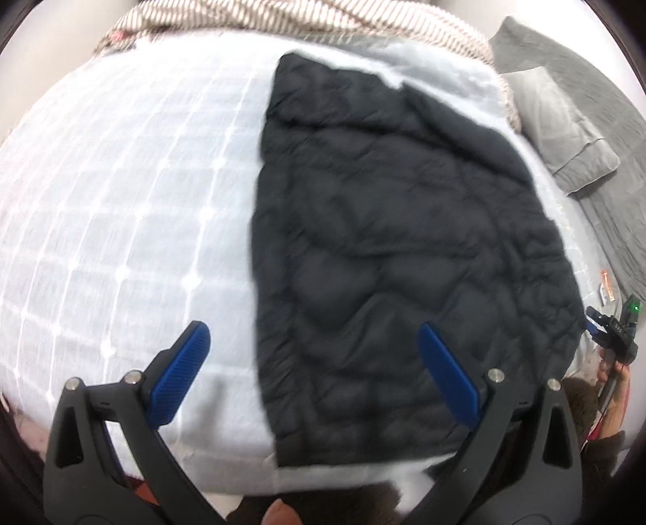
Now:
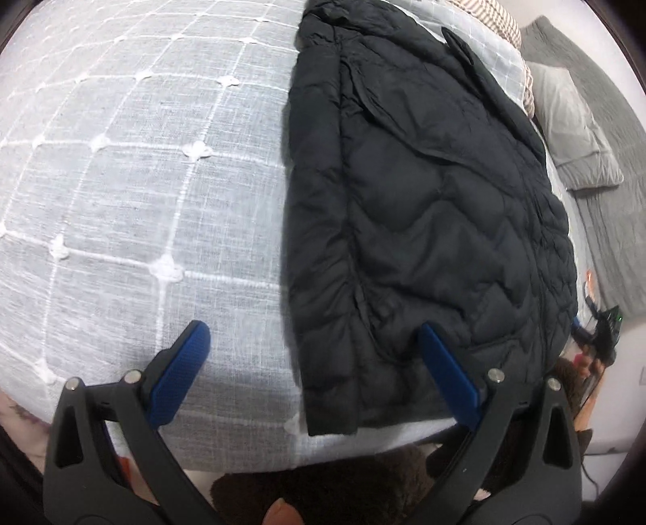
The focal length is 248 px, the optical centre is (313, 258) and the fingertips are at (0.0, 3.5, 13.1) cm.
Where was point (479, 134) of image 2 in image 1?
[430, 206]
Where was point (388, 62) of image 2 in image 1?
[339, 155]
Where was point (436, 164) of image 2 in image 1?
[374, 260]
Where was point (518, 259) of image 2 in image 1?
[475, 318]
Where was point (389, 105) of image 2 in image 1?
[329, 217]
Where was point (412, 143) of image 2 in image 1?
[349, 250]
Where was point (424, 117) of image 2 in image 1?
[366, 214]
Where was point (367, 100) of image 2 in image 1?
[308, 220]
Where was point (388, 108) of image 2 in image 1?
[327, 221]
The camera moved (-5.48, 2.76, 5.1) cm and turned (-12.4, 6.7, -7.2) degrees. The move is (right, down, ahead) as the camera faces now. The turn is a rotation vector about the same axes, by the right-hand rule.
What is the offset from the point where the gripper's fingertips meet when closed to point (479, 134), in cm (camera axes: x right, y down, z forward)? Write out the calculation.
Same point in image 1: (430, 206)
Lens distortion: too large to triangulate
Depth by eye ≈ 18.4 cm
Right of the camera ≈ 16.6 cm
Down from the camera ≈ -12.4 cm
Offset = (right, down, depth) − fingertips = (16.6, -12.4, 18.4) − (0.0, 3.5, 13.1) = (16.6, -15.9, 5.3) cm
Between the fingers? no
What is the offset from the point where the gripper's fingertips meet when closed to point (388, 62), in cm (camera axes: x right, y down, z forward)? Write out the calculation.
Same point in image 1: (339, 155)
Lens distortion: too large to triangulate
Depth by eye ≈ 16.9 cm
Right of the camera ≈ 7.0 cm
Down from the camera ≈ -18.2 cm
Offset = (right, down, depth) − fingertips = (7.0, -18.2, 16.9) − (0.0, 3.5, 13.1) = (7.0, -21.7, 3.8) cm
Between the fingers? no
